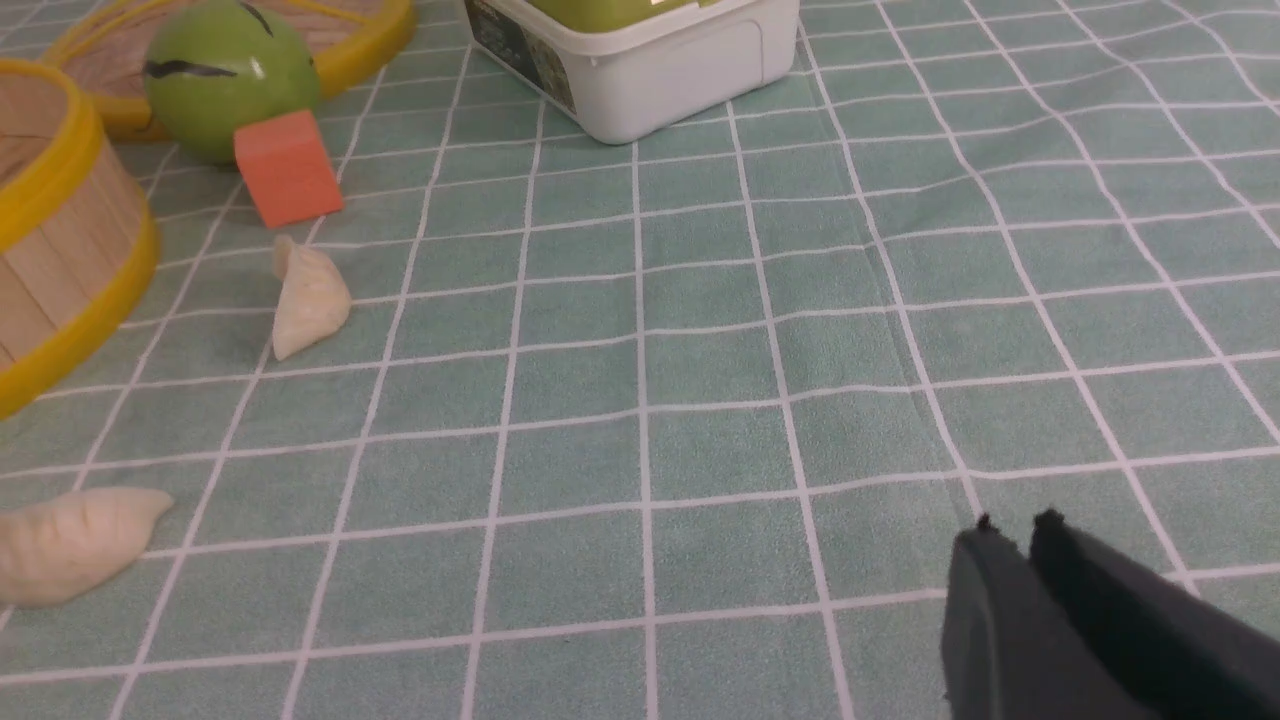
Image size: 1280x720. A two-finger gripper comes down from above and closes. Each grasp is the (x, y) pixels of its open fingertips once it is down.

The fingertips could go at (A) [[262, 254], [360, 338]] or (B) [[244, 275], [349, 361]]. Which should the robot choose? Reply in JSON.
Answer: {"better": "A", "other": "slips"}

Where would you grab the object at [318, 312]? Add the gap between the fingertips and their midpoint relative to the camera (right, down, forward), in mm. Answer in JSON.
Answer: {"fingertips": [[265, 308], [375, 279]], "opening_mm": 43, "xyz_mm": [-132, -32, 354]}

